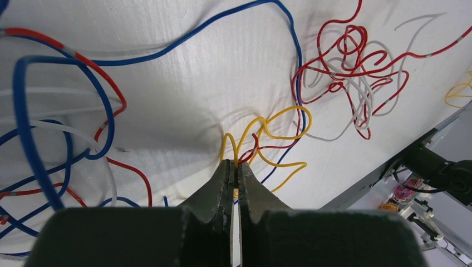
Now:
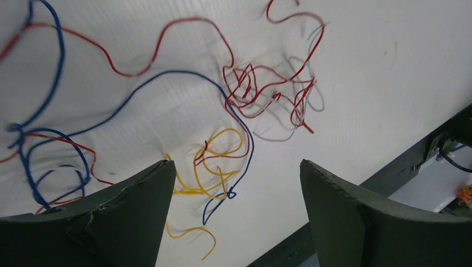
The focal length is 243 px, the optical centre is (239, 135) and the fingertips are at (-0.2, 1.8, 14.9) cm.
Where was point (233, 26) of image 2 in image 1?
out of view
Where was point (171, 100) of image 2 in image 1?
[239, 49]
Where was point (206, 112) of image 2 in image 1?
[269, 77]
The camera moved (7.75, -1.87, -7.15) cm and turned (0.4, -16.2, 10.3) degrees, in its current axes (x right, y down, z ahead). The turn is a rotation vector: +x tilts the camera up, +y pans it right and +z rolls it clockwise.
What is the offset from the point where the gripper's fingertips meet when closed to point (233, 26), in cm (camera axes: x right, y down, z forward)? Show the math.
Match in image 1: out of view, so can't triangulate
Depth by eye: about 17.6 cm
Right of the camera = (x - centre x) * depth / focal length = (233 - 239) * 17.6 / 243 = -0.4 cm
Down from the camera = (y - centre y) * depth / focal length = (26 - 135) * 17.6 / 243 = -7.9 cm
From the fingertips = (right, down, depth) - fingertips = (-0.4, -7.9, 17.6) - (-0.2, 1.8, 14.9) = (-0.2, -9.7, 2.7) cm
Between the fingers? no
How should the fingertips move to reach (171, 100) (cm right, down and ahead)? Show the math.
Match in image 1: (239, 49)
Lens distortion: small
With the camera's turn undone = (239, 49) rotated by (-0.4, 16.2, -10.3) degrees = (293, 43)
Shift in x = 293 - 171 = 122 px
Pixels from centre = 293 - 239 = 54 px
Depth = (focal length * move right - pixels from centre * move ahead) / shift = (243 * 7.75 - 54 * (-7.15)) / 122 = (1883.25 - (-386.1)) / 122 = 2269.35 / 122 = 18.6 cm
Right of the camera = (x - centre x) * depth / focal length = (171 - 239) * 18.6 / 243 = -5.2 cm
Down from the camera = (y - centre y) * depth / focal length = (100 - 135) * 18.6 / 243 = -2.7 cm
From the fingertips = (right, down, depth) - fingertips = (-5.2, -2.7, 18.6) - (-0.2, 1.8, 14.9) = (-5.0, -4.5, 3.7) cm
Between the fingers? no
